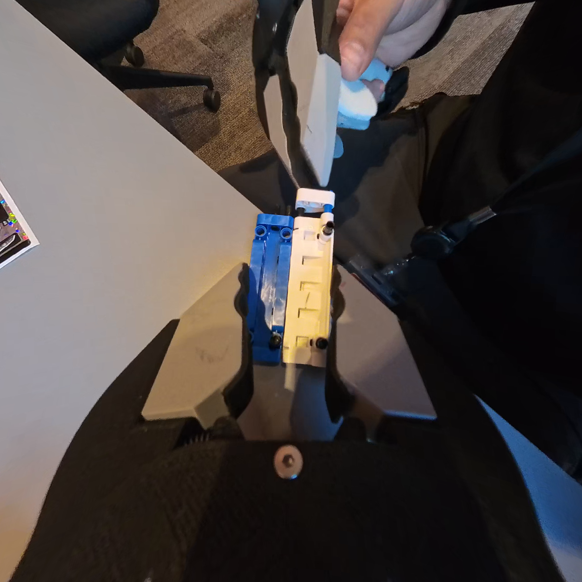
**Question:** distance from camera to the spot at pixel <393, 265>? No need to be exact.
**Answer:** The camera sees the spot at pixel <393, 265> at a depth of 25 cm.

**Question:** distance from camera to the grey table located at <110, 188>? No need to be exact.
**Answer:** The camera sees the grey table located at <110, 188> at a depth of 16 cm.

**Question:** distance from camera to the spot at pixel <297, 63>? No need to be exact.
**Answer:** The camera sees the spot at pixel <297, 63> at a depth of 15 cm.

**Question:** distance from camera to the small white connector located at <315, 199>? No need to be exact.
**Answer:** The camera sees the small white connector located at <315, 199> at a depth of 15 cm.

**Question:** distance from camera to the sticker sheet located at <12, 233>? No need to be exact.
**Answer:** The camera sees the sticker sheet located at <12, 233> at a depth of 16 cm.

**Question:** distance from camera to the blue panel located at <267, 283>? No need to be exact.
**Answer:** The camera sees the blue panel located at <267, 283> at a depth of 14 cm.

